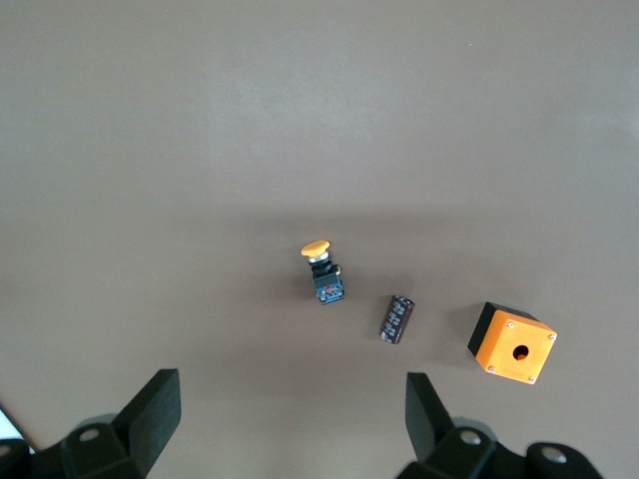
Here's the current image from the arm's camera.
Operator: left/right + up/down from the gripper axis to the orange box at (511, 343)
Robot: Right: 10.2 inches / down: 4.4 inches
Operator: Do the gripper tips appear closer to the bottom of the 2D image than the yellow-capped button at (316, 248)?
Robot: Yes
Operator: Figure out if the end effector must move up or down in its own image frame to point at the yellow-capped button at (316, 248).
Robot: Up
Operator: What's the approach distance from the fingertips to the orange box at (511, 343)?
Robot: 12.5 inches
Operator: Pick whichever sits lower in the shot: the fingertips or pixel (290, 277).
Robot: The fingertips
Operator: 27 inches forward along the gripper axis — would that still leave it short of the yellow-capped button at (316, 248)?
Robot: No
